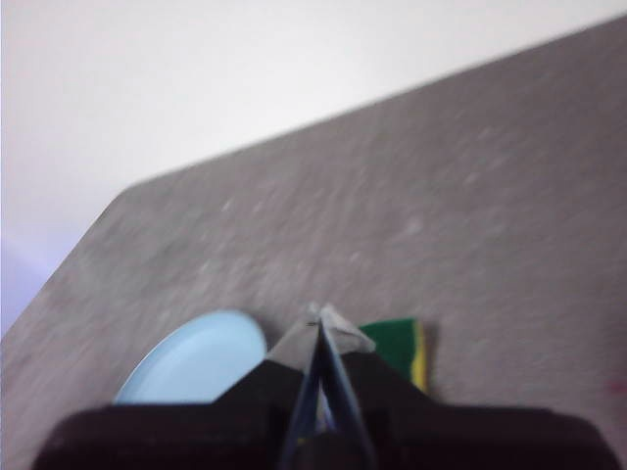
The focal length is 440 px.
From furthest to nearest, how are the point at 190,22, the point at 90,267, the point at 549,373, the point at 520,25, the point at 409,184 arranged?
1. the point at 90,267
2. the point at 190,22
3. the point at 520,25
4. the point at 409,184
5. the point at 549,373

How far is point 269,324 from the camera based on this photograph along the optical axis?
0.484 metres

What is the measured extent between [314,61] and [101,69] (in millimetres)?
407

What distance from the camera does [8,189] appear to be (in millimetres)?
1146

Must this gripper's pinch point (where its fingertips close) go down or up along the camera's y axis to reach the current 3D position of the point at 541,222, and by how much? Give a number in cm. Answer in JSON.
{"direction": "up", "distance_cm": 3.6}

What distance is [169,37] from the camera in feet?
2.445

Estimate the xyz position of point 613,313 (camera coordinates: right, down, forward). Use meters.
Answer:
(0.210, 0.058, 0.318)

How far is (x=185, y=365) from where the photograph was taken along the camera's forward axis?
19.20 inches

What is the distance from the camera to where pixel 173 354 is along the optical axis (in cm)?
49.6

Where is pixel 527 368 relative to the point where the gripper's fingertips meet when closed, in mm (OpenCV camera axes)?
(149, 72, 188)

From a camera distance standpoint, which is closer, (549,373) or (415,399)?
(415,399)

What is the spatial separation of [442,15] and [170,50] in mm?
449

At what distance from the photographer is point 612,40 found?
54.3 cm

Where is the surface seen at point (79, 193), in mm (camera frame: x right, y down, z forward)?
(-595, -99, 1095)

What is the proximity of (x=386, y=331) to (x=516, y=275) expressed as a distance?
123 mm

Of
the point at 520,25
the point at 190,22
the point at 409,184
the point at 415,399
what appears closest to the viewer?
the point at 415,399

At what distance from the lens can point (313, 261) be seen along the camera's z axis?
20.58 inches

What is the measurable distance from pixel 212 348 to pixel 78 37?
2.077 feet

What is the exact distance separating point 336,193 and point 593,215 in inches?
12.07

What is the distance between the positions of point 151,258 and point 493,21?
2.059 ft

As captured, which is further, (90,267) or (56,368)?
(90,267)

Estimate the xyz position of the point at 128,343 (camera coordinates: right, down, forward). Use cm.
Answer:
(-25.4, 14.5, 58.6)

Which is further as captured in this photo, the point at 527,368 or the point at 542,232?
the point at 542,232

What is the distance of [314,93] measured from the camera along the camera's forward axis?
763mm

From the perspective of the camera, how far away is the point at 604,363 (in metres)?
0.299

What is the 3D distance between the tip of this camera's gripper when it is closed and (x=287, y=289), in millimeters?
380

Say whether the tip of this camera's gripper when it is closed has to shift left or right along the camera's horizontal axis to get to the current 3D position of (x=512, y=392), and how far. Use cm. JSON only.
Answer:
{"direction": "right", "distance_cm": 13.6}
